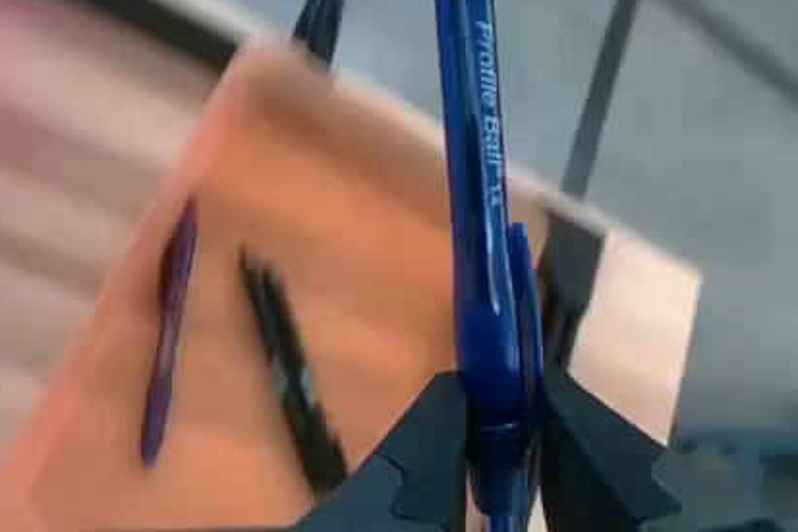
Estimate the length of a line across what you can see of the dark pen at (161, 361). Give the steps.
Real size ≈ 13.7 cm
Endpoints: (145, 465), (186, 203)
Size in pixels = √((186 - 145)² + (465 - 203)²) = 265 px
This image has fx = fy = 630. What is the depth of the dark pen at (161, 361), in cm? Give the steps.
Depth = focal length · real size / size in pixels = 630 · 13.7 / 265 = 32.6 cm
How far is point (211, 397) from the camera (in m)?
0.333
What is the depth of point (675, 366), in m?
0.486
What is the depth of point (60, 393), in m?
0.305
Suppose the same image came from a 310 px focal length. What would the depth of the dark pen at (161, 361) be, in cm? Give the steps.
Depth = focal length · real size / size in pixels = 310 · 13.7 / 265 = 16.0 cm
